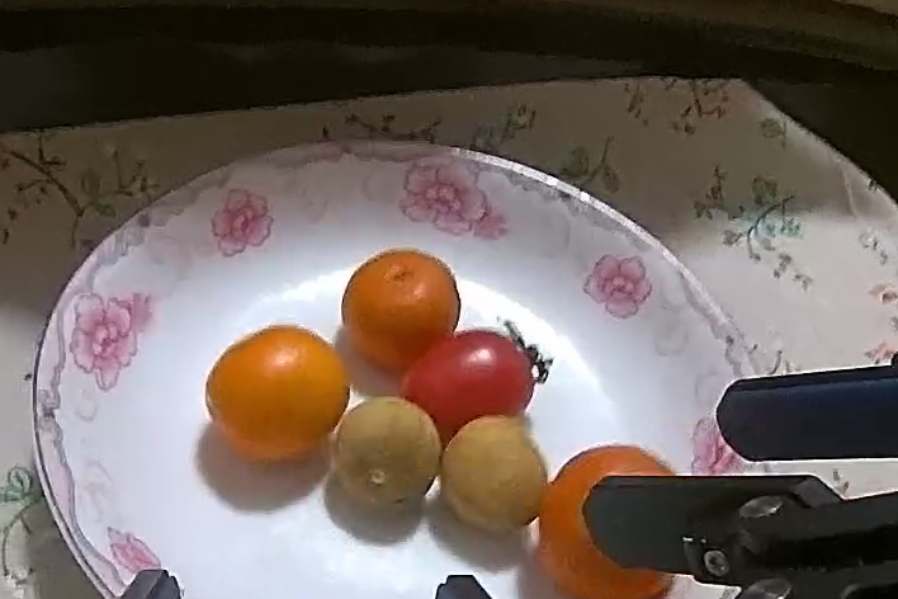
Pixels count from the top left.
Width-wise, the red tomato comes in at 30 mm.
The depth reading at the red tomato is 232 mm.
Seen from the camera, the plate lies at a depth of 215 mm.
